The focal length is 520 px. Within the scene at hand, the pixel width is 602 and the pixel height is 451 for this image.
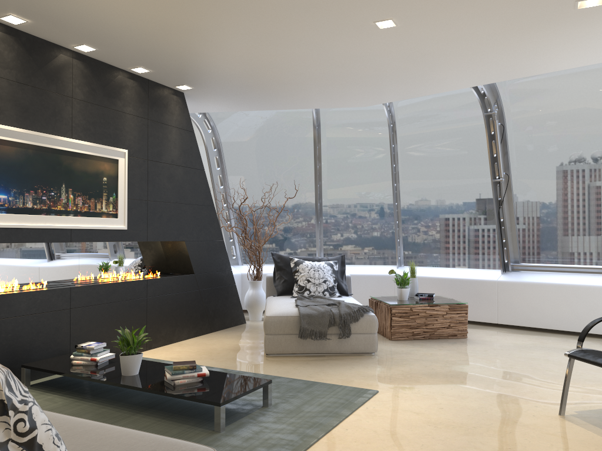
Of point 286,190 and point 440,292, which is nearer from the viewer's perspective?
point 440,292

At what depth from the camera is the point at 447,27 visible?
4202 millimetres

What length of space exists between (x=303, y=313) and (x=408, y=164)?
359 cm

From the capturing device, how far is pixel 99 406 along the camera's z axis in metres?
3.68

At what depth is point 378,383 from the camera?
4308 millimetres

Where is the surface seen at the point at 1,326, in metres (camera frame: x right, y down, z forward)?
(-2.35, 0.79, 4.09)

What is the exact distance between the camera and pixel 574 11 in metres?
3.91

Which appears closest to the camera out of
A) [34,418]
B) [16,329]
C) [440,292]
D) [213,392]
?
[34,418]

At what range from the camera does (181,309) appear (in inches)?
238

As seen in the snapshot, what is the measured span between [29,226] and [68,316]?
897 millimetres

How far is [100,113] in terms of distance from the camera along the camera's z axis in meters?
5.00

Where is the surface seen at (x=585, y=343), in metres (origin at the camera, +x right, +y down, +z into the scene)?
(3.22, 1.34, 5.89)

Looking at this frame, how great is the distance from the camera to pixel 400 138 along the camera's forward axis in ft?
25.7

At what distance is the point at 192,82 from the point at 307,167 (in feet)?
9.41

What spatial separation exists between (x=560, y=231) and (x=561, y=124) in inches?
54.0

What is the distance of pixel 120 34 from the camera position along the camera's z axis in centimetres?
435

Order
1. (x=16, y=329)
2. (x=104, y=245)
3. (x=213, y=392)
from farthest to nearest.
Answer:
(x=104, y=245), (x=16, y=329), (x=213, y=392)

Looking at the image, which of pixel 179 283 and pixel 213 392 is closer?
pixel 213 392

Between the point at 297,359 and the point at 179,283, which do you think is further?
the point at 179,283

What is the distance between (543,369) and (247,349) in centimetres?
290

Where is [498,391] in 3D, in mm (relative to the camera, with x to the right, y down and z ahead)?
(1541, 1299, 4062)

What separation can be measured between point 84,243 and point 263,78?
252 cm

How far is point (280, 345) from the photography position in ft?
17.1
